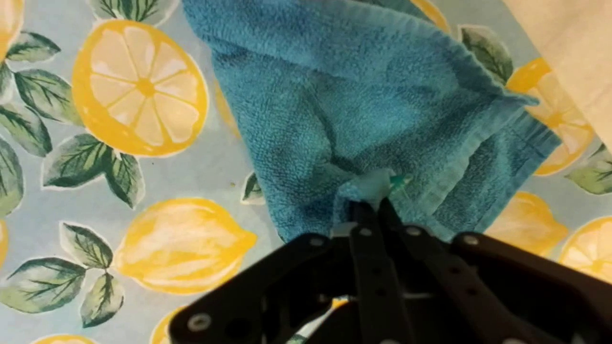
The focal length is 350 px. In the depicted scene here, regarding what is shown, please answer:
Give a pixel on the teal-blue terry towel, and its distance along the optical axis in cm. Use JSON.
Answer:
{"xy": [382, 120], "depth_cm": 20.9}

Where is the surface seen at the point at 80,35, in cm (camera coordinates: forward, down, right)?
(20.0, -8.0, -13.0)

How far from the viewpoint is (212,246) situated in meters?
0.231

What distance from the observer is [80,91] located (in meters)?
0.206

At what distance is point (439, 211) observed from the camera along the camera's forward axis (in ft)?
0.745

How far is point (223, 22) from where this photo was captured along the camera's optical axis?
6.93 inches

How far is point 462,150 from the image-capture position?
0.215 m

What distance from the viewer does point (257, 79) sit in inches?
7.40

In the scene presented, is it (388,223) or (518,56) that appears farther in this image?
(518,56)

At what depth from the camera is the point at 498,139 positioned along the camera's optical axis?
22.2 cm

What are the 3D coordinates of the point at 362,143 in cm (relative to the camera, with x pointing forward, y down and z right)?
(21.1, -1.9, 3.3)

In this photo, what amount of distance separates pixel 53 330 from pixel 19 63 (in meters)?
0.172

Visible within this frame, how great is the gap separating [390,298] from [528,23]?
0.212 meters

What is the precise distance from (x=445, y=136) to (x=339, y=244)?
0.121 m

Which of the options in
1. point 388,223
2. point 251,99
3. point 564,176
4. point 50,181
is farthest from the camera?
point 564,176

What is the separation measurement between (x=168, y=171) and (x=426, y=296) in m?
0.174

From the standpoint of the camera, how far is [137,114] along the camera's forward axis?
0.691 ft

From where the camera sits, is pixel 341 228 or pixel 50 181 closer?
pixel 341 228
